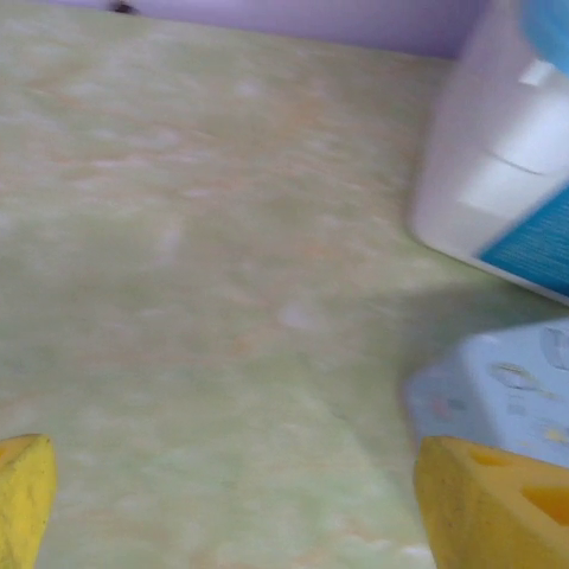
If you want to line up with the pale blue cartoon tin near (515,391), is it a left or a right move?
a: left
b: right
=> b: right
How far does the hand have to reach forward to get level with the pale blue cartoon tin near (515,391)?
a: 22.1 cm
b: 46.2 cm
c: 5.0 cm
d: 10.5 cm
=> d: 10.5 cm
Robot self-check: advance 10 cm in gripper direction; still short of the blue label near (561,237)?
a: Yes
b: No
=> a: Yes
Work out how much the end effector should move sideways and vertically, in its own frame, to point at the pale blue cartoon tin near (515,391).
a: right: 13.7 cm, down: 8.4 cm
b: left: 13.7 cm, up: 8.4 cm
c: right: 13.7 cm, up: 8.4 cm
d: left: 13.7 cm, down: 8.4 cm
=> a: right: 13.7 cm, down: 8.4 cm
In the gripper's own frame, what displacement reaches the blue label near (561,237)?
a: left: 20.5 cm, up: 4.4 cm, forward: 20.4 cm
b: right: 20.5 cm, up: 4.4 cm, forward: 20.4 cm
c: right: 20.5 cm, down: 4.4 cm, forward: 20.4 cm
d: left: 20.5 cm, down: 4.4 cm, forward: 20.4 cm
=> c: right: 20.5 cm, down: 4.4 cm, forward: 20.4 cm
